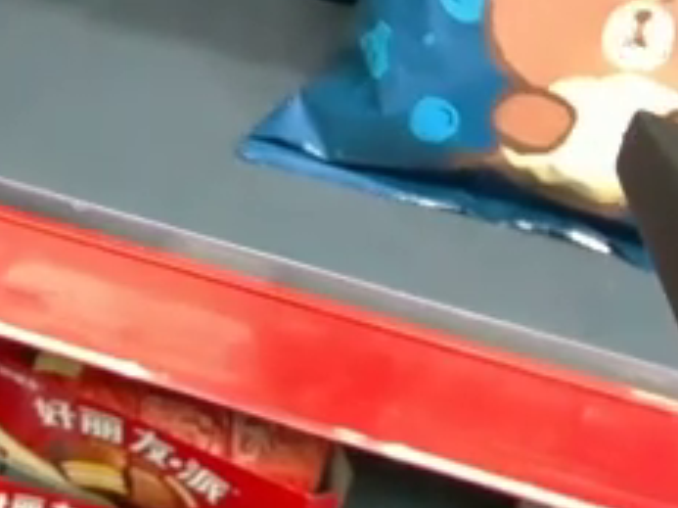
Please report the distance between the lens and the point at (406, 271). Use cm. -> 30.7 cm.
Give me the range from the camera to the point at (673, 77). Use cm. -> 28.5 cm.
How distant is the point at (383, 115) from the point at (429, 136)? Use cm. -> 1.6 cm.
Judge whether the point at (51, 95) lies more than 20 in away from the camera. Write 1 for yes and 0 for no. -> 0
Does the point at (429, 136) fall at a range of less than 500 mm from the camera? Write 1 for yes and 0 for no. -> 1
